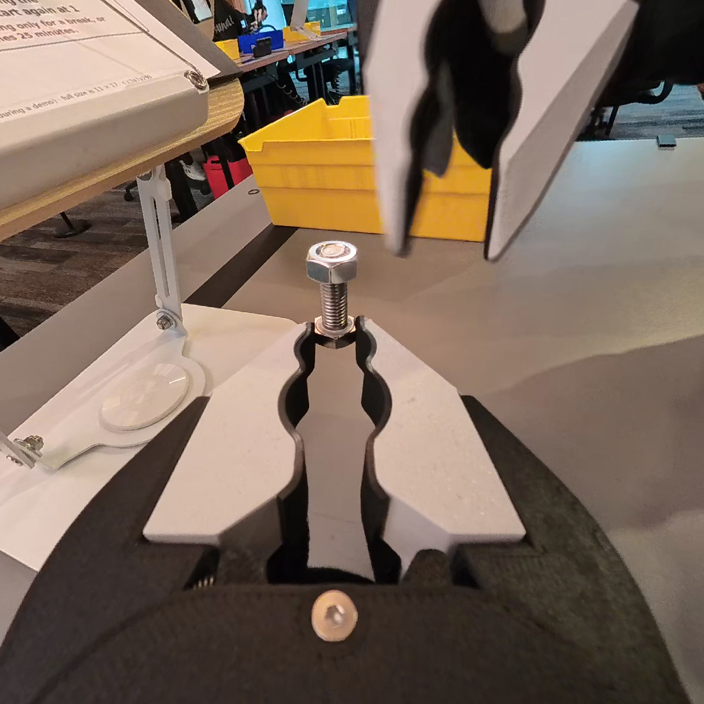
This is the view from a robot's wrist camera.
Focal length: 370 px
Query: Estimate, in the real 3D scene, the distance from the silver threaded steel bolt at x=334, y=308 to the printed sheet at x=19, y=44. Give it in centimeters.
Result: 19.0 cm
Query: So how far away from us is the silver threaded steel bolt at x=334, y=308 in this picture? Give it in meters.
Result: 0.128 m
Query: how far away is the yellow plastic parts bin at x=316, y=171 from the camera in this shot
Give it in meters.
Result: 0.402 m
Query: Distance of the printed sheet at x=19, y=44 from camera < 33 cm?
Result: Yes
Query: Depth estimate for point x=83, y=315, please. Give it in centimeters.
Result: 37.0 cm
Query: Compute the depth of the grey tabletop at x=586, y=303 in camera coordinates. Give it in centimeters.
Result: 30.7 cm
